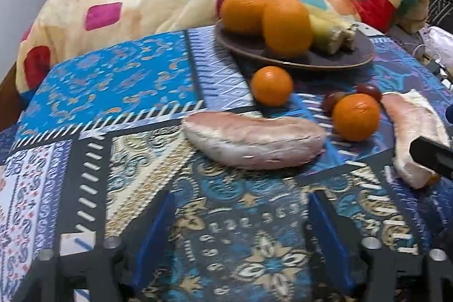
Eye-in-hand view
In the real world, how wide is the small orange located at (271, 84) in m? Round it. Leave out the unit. 0.03
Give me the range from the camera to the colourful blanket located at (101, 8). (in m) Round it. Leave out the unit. 0.45
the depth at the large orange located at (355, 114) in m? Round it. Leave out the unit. 0.16
